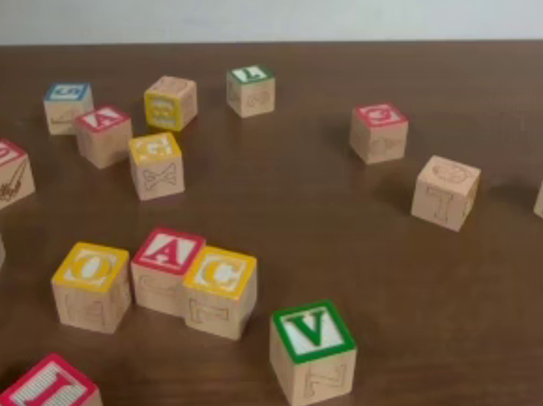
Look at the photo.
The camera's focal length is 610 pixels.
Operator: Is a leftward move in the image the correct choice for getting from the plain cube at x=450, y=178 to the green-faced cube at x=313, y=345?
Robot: Yes
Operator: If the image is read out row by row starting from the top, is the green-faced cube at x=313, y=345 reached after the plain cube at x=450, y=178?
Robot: Yes
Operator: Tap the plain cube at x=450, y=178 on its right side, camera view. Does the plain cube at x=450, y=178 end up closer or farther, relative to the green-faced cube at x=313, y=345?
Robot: Closer
